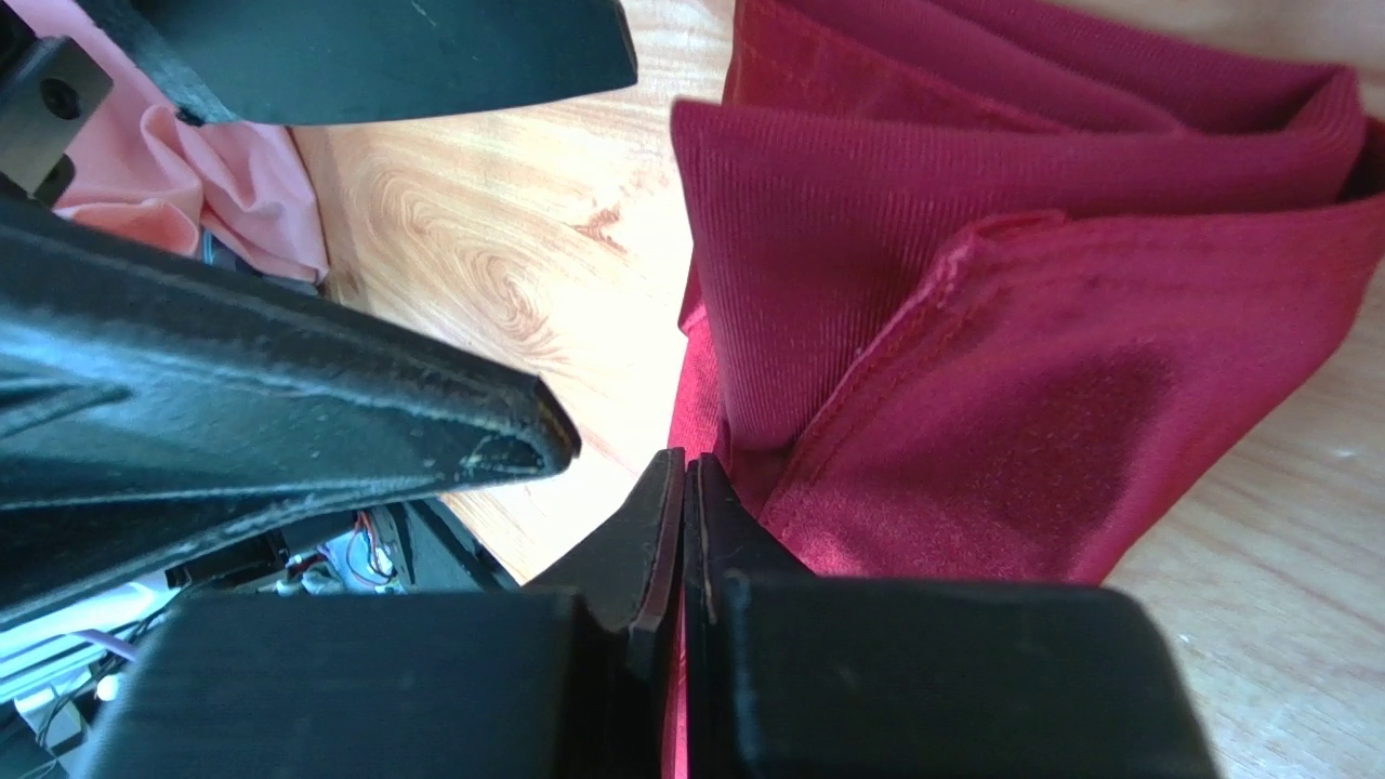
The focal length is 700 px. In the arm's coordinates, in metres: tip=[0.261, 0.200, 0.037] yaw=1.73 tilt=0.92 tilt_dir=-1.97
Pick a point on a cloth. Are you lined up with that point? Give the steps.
Cloth: at (175, 180)
Going straight down, the gripper lands at: (767, 425)
Gap right in the image ≈ -0.364 m
Gap up in the image ≈ 0.025 m
Image right, in the arm's axes = (cos(yaw), sin(yaw)) = (cos(1.73), sin(1.73)) = (-0.159, 0.987)
Image up, in the arm's axes = (-sin(yaw), cos(yaw)) = (-0.987, -0.159)
Move = gap right × image right + gap up × image up = -0.364 × (-0.159, 0.987) + 0.025 × (-0.987, -0.159) = (0.033, -0.363) m
Target = tip + move = (0.261, 0.200) + (0.033, -0.363) = (0.294, -0.163) m
Distance to move = √(0.033² + (-0.363)²) = 0.364 m
Lined up (within 0.02 m)? 0.364 ≥ 0.02, so no
